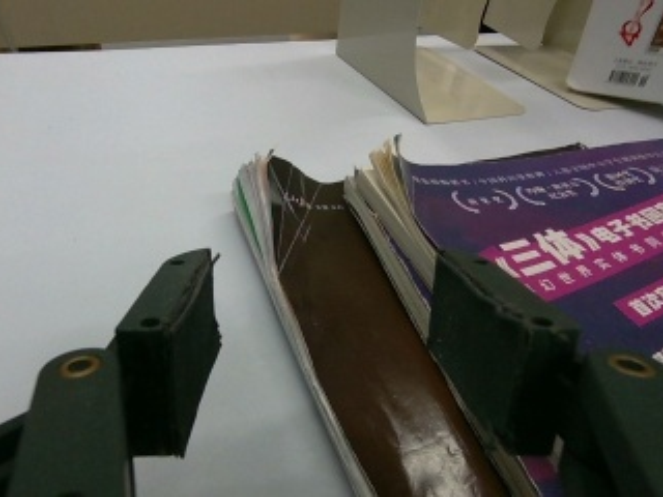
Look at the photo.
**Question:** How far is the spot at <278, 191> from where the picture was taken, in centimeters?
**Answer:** 18.0 centimeters

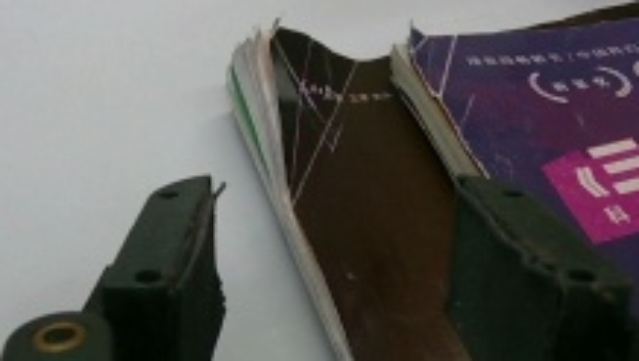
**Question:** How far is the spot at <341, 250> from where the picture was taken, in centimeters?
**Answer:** 14.4 centimeters

